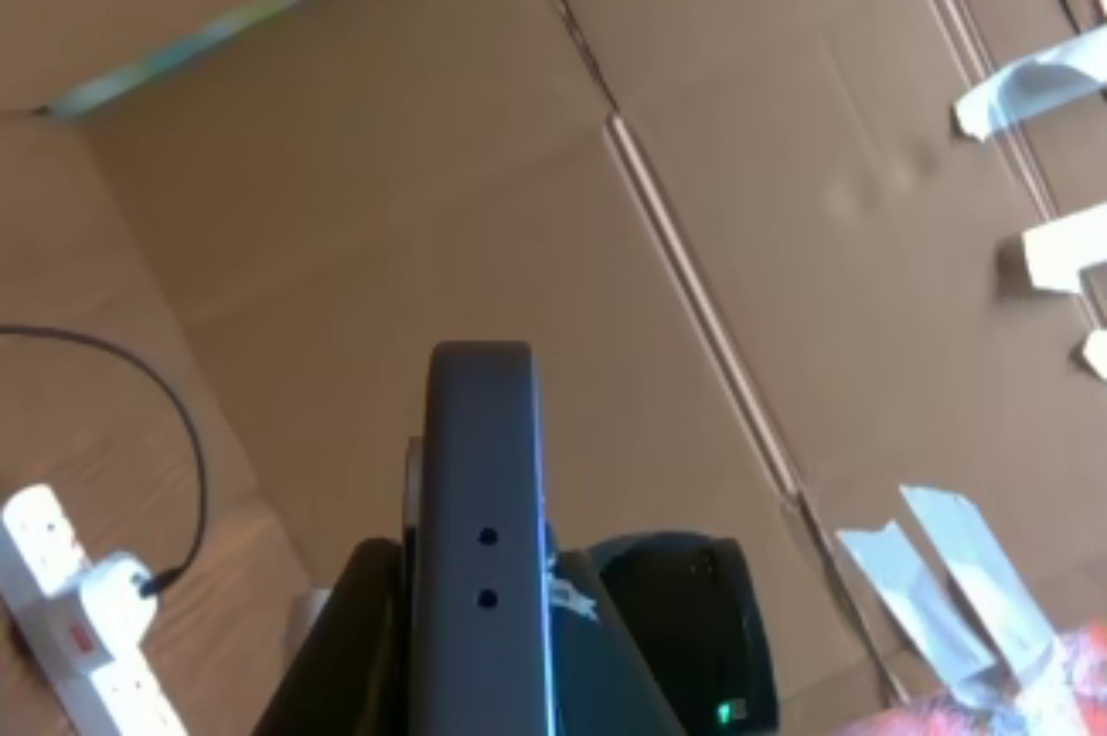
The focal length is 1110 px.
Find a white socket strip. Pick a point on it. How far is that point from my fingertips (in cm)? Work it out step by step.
Where the fingertips would meet: pixel (482, 598), depth ≈ 9.5 cm
White socket strip: pixel (32, 557), depth ≈ 61.6 cm
Ahead = object depth − fingertip depth = 61.6 − 9.5 = 52.1 cm
Right of the fingertips ≈ -25.7 cm
Down from the fingertips ≈ 16.2 cm
Total distance = √(ahead² + right² + down²) = √(52.1² + (-25.7)² + 16.2²) = 60.3 cm
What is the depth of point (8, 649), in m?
0.600
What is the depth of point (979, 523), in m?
0.969
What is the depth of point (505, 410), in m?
0.092
